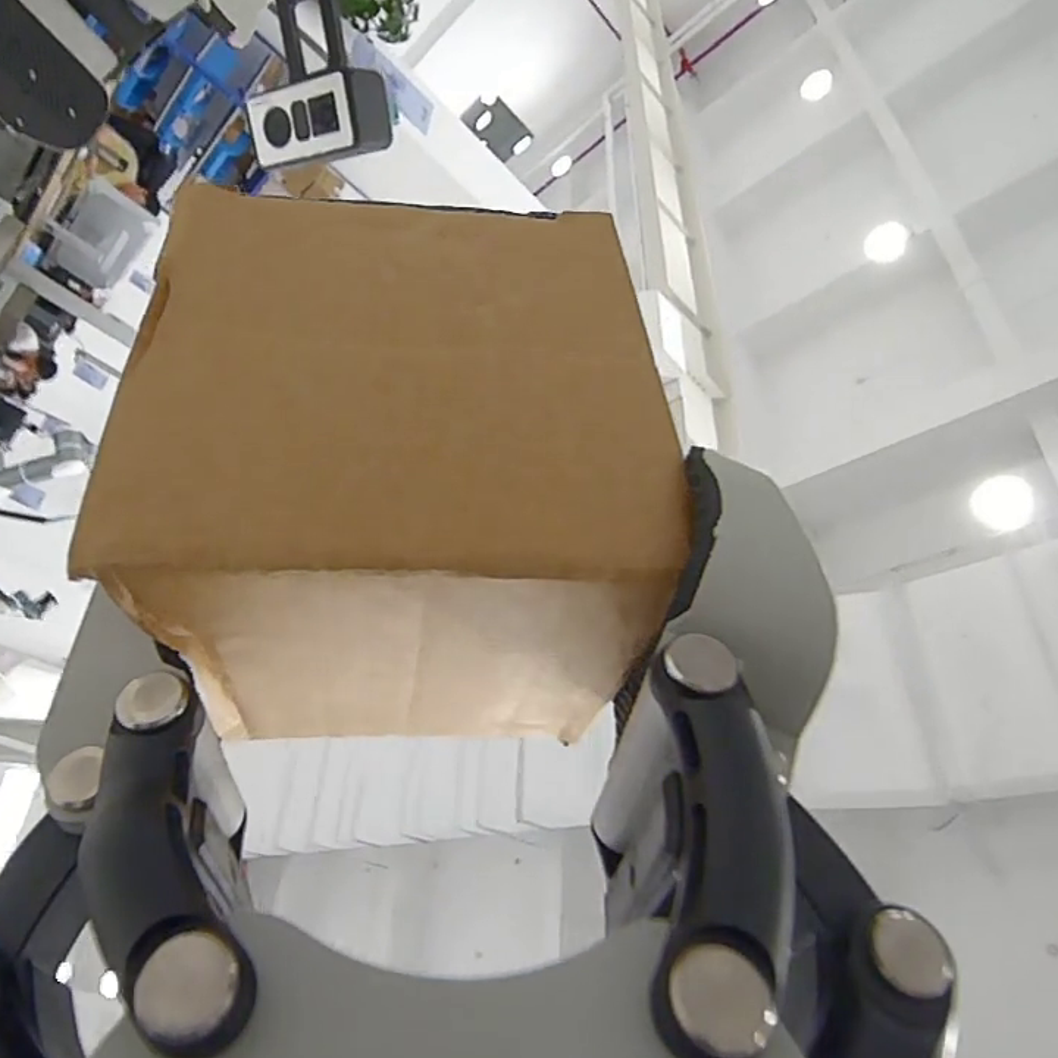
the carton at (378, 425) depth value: 9.9 centimeters
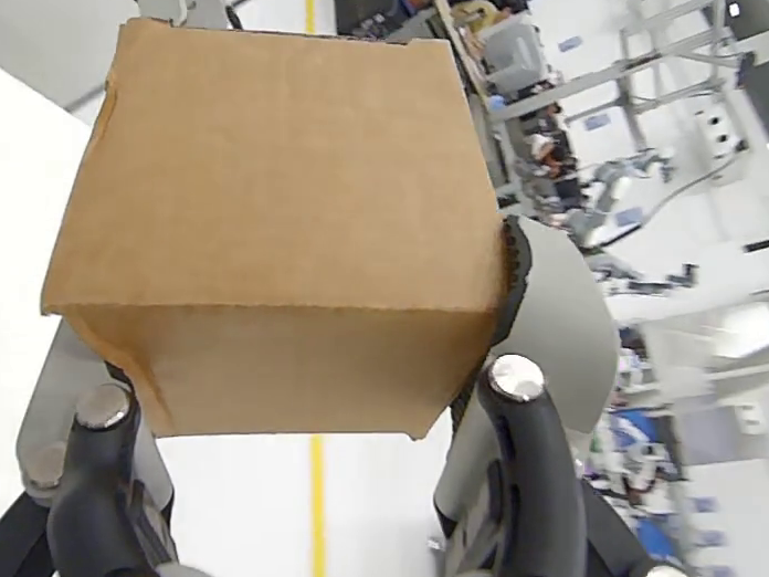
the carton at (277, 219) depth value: 9.6 centimeters
